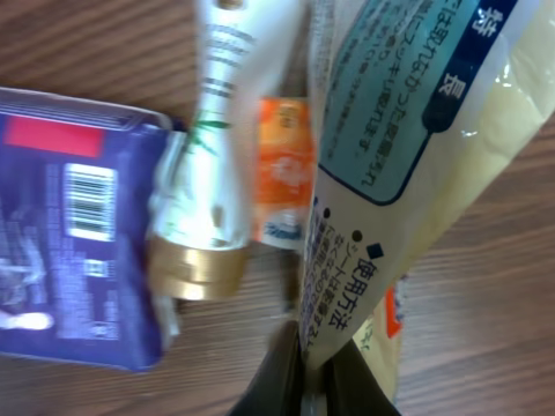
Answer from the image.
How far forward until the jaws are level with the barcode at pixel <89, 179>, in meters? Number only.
0.074
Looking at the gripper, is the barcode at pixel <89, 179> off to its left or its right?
left
